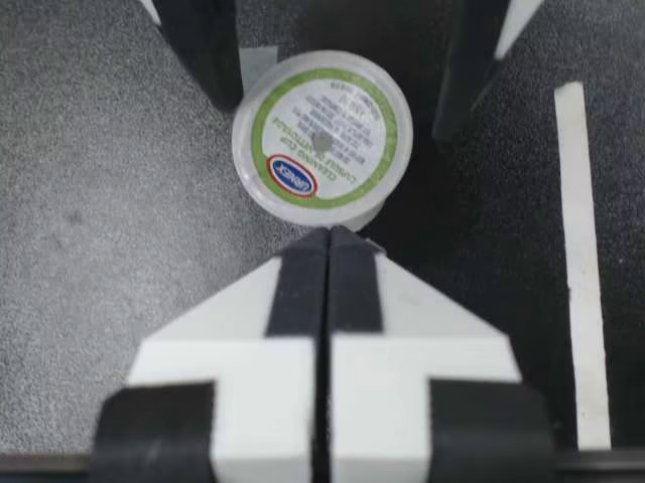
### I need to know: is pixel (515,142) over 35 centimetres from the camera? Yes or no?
No.

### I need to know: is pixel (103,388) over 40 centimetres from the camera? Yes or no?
No.

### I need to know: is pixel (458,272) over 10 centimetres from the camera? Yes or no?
Yes.

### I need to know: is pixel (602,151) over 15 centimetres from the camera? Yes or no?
Yes.

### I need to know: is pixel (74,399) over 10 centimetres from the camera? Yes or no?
Yes.

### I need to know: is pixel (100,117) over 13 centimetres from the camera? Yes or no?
Yes.

